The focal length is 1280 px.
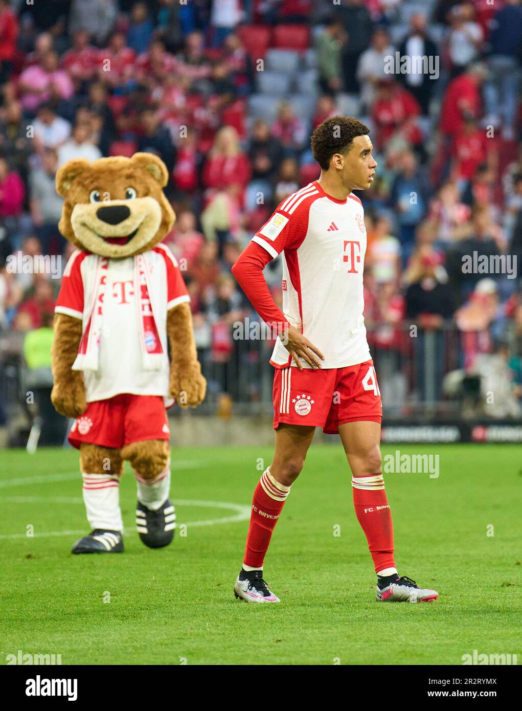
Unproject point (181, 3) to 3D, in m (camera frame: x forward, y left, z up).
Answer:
(22.58, 1.40, 6.21)

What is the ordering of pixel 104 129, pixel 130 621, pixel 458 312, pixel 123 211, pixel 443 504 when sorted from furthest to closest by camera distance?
pixel 104 129, pixel 458 312, pixel 443 504, pixel 123 211, pixel 130 621

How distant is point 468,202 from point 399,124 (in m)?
2.13

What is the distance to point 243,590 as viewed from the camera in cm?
606

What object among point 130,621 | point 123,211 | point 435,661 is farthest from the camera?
point 123,211

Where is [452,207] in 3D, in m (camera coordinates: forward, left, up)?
(18.80, -2.82, 2.17)

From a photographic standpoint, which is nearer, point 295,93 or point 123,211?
point 123,211

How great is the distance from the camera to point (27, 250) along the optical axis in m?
18.9

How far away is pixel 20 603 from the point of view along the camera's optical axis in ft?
19.9

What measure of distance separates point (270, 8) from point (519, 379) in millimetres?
9538

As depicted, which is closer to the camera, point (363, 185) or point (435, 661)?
point (435, 661)

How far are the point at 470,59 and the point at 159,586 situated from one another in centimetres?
1621

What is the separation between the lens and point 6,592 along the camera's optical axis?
6422 mm

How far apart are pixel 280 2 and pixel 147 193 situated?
50.1 ft

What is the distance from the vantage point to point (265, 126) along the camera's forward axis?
20500 millimetres

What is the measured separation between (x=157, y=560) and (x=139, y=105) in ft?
49.1

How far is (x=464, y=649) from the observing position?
473cm

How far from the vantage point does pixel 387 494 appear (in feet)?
36.8

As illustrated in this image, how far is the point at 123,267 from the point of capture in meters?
8.14

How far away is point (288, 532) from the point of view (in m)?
8.86

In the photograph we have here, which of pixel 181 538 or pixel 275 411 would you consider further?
pixel 181 538

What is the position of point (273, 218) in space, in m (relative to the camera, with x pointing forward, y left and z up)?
(6.00, -0.06, 0.64)

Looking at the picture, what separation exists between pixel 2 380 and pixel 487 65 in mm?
9434
